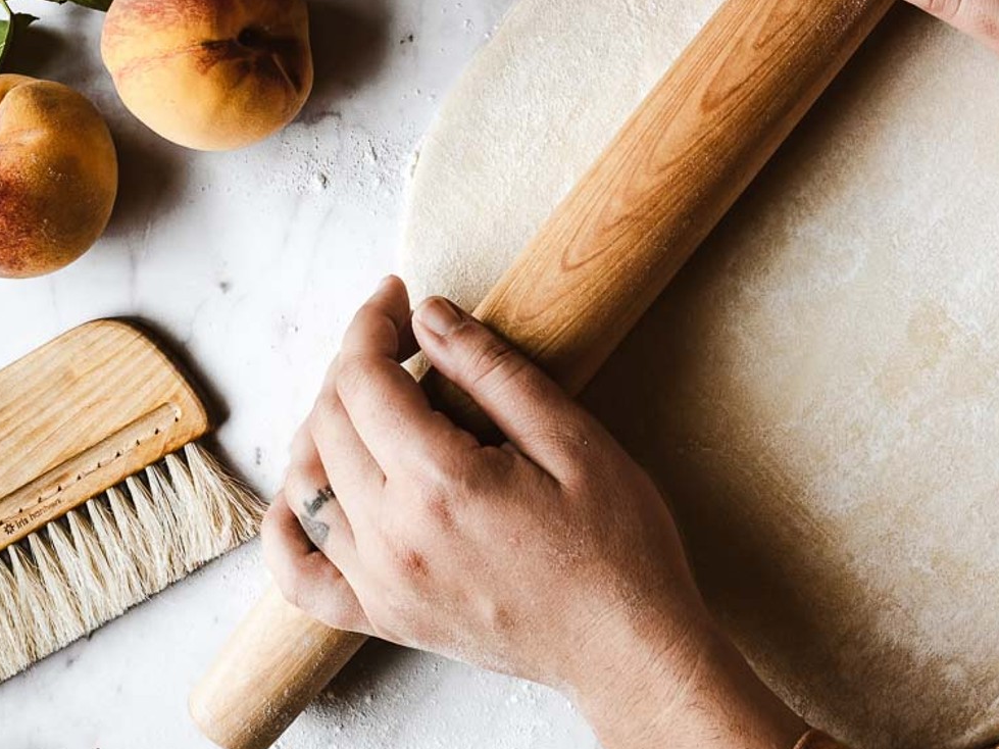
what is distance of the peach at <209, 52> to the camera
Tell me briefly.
The peach at <209, 52> lies at roughly 0.501 metres from the camera.
